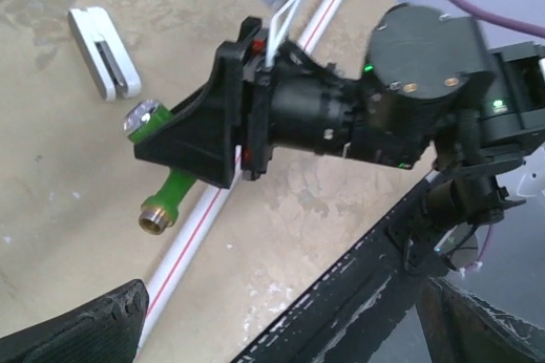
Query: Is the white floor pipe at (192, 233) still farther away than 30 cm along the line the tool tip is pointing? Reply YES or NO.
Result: NO
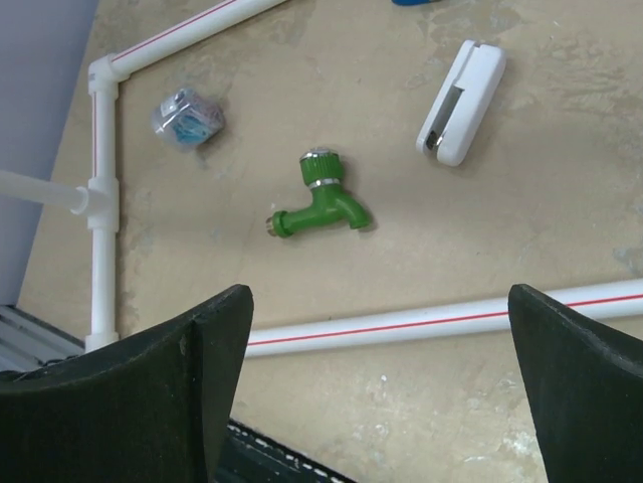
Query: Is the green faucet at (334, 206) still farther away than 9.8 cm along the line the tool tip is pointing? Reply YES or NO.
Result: YES
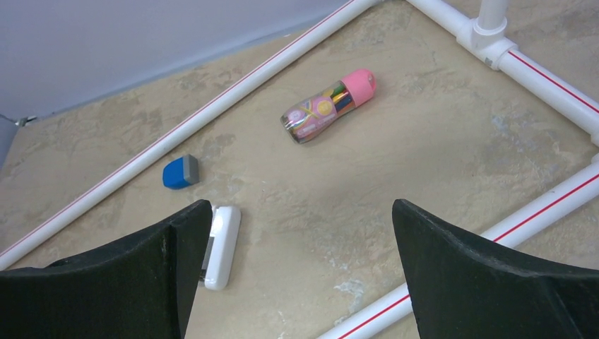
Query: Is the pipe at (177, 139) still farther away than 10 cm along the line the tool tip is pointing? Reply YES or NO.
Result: YES
